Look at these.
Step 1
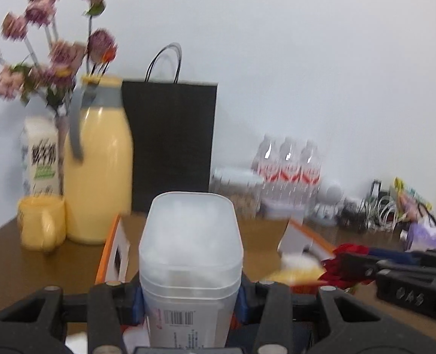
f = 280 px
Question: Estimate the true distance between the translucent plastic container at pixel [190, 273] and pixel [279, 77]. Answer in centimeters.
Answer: approx. 74.2 centimeters

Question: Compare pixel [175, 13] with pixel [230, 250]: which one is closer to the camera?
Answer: pixel [230, 250]

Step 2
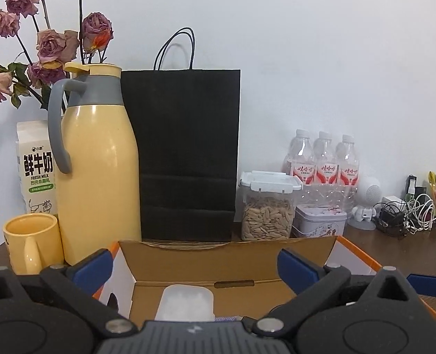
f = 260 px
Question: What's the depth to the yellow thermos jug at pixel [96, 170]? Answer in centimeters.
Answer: approx. 32.5 centimeters

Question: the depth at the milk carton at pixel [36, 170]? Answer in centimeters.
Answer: approx. 39.0 centimeters

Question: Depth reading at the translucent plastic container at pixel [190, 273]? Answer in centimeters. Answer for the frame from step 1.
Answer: approx. 9.5 centimeters

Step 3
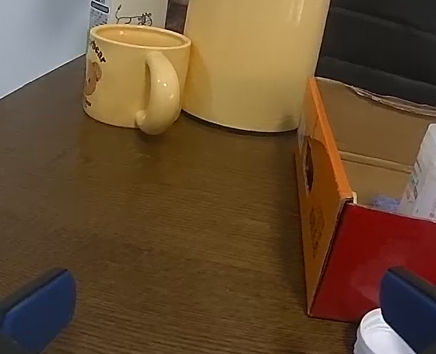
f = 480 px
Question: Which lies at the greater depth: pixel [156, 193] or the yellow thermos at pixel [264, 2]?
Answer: the yellow thermos at pixel [264, 2]

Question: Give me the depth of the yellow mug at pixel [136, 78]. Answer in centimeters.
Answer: approx. 39.4 centimeters

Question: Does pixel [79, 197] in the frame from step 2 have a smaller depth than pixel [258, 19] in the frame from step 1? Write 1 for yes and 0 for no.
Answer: 1

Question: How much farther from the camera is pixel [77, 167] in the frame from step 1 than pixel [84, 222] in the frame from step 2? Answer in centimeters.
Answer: 12.8 centimeters

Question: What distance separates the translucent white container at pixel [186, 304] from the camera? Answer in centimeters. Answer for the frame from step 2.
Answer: approx. 18.7 centimeters

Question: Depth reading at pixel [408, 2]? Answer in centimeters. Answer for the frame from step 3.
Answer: approx. 50.8 centimeters

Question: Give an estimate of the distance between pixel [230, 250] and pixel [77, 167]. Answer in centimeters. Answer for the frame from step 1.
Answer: approx. 43.4 centimeters

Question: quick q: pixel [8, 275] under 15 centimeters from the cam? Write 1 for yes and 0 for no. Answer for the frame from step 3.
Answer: 0

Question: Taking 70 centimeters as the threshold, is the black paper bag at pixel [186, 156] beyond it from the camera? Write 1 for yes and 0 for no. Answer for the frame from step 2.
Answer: 0

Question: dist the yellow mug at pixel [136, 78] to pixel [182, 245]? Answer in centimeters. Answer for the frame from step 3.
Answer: approx. 17.4 centimeters

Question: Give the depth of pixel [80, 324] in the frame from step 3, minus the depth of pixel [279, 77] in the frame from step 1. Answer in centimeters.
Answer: -53.3 centimeters

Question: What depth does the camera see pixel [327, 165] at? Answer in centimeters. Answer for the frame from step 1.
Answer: approx. 81.0 centimeters

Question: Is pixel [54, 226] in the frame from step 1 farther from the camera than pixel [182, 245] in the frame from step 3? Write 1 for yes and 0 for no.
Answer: 1

